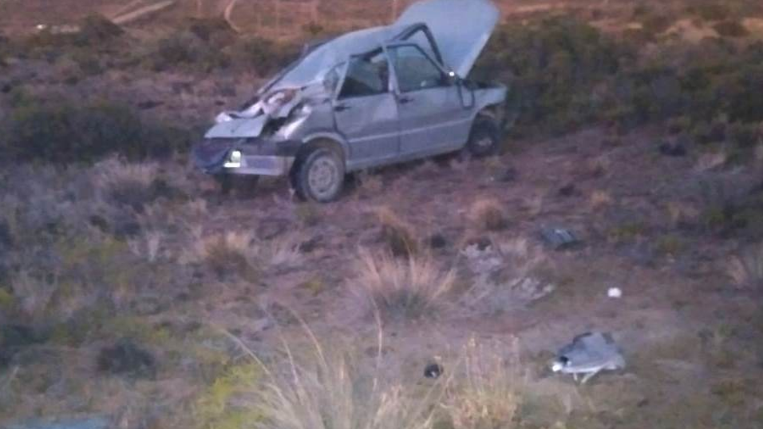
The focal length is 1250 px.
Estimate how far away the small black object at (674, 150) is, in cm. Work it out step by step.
Edge pixels: (657, 148), (687, 150)
Real size ≈ 37.3 cm
Size in the image = √((687 − 657)² + (150 − 148)²) = 30 px
Distance = focal length × real size / size in the image = 1250 × 37.3 / 30 = 1554.2 cm
